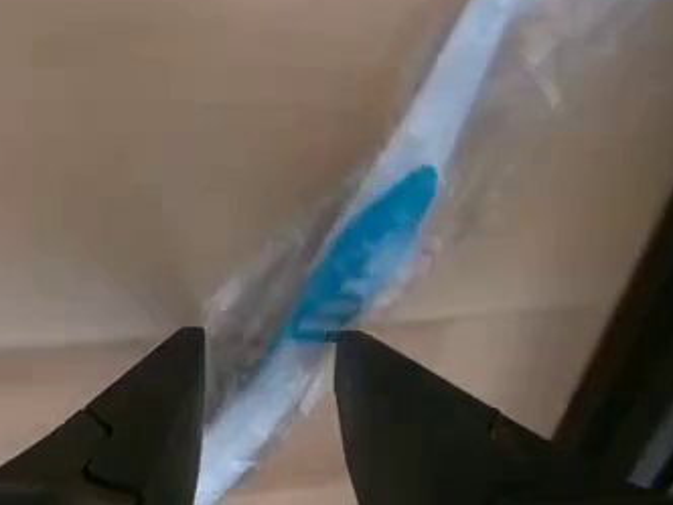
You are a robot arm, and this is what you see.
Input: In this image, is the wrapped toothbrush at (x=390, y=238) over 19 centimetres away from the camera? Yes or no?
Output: no
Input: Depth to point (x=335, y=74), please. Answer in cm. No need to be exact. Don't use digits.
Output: ten centimetres
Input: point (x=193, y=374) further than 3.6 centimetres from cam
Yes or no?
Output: yes
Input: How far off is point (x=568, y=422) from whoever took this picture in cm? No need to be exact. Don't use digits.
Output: sixteen centimetres
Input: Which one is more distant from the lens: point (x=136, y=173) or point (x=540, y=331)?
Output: point (x=540, y=331)
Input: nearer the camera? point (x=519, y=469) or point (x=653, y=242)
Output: point (x=519, y=469)
